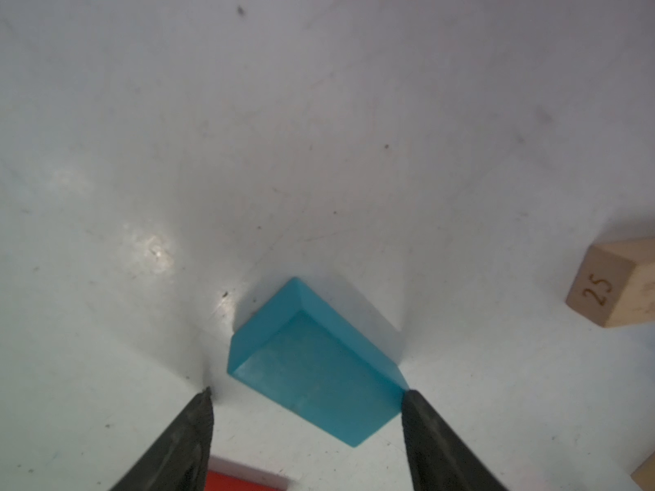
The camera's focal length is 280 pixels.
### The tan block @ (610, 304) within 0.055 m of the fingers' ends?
No

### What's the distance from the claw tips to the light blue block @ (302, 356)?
2.5 cm in a straight line.

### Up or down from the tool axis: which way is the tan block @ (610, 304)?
Move up.

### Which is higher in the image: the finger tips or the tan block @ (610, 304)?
In the image, the tan block @ (610, 304) appears higher than the finger tips.

